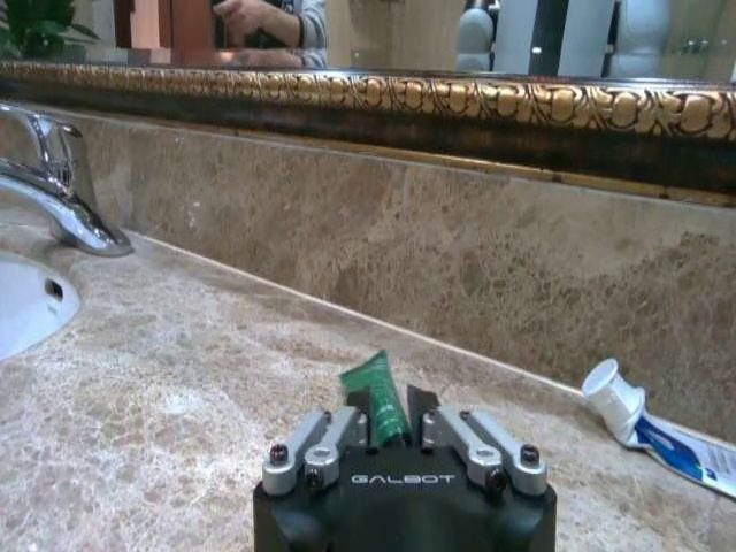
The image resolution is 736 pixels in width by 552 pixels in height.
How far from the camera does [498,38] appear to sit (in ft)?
3.475

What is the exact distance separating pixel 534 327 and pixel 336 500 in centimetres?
24.9

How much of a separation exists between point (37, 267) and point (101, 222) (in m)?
0.090

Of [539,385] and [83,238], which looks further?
[83,238]

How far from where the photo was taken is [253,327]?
345 mm

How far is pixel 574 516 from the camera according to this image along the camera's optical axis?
0.199 m

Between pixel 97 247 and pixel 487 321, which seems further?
pixel 97 247

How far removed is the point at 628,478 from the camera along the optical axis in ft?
0.744

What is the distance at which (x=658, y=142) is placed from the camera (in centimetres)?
25.4

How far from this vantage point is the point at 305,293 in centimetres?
42.2

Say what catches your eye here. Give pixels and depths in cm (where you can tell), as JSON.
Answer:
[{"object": "basin", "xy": [29, 308], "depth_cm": 49.0}, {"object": "small green stick", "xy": [380, 397]}]

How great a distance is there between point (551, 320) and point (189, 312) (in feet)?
1.066

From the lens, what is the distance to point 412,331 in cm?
36.7

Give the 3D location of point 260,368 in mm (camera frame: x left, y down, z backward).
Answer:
(85, 49, -288)

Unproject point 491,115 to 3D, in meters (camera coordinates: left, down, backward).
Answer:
(-0.096, -0.100, -0.297)

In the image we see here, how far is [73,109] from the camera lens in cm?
59.2

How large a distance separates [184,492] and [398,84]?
27.6cm

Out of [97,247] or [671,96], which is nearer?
[671,96]
